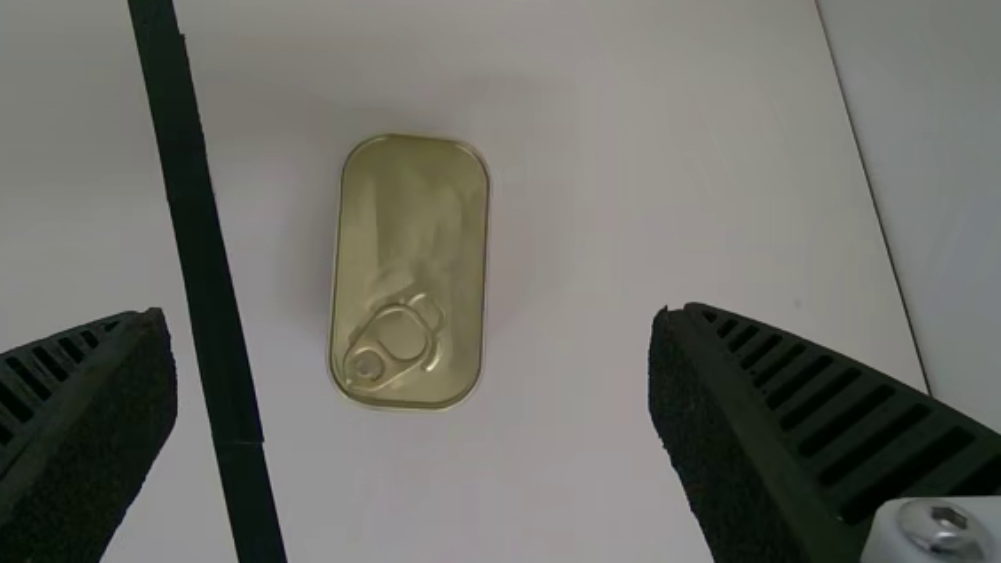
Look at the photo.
**Longest visible extent of the gold-lidded tin?**
9.9 cm.

**Please work out how wide the gold-lidded tin is.**
Looks like 5.4 cm.

**The gold-lidded tin — depth?**
Roughly 25.4 cm.

